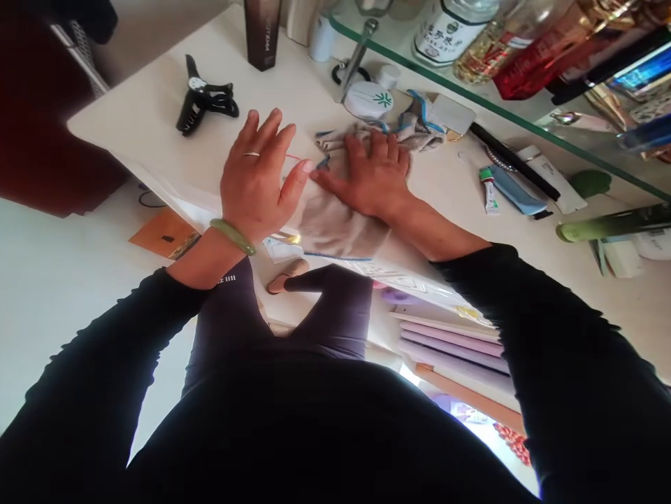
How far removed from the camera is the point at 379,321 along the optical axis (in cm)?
113.1

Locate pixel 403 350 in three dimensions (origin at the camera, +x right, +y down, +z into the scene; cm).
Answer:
(30.6, 61.0, 106.4)

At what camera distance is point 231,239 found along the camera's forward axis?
207 millimetres

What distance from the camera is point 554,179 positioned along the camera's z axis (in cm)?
44.0

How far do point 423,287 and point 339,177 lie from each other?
293 millimetres

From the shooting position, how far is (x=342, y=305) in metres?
0.55

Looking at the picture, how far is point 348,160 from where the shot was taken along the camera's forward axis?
11.69 inches

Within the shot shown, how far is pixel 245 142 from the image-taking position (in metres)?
0.21

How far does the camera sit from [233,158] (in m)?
0.21

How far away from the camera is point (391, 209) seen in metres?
0.26

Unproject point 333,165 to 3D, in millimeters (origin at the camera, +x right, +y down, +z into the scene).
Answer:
(-5, -155, 298)

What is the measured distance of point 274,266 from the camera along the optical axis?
0.93 m

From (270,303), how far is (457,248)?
827mm

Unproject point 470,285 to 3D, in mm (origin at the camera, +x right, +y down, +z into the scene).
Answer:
(146, 50, 267)
